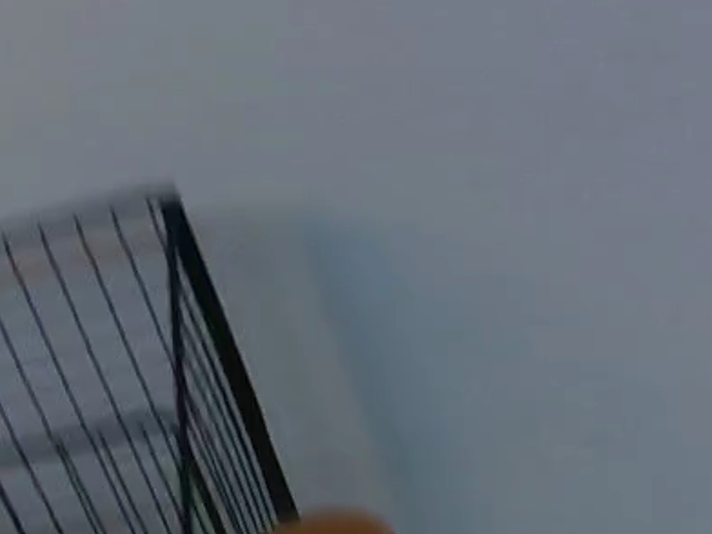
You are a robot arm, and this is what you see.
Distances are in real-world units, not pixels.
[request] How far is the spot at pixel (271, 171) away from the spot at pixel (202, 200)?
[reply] Around 2.6 cm
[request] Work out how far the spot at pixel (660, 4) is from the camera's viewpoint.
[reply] Around 53.6 cm
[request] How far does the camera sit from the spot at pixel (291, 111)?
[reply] Around 54.9 cm
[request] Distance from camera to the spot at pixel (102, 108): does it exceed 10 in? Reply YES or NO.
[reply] YES
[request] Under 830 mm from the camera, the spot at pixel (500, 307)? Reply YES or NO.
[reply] YES
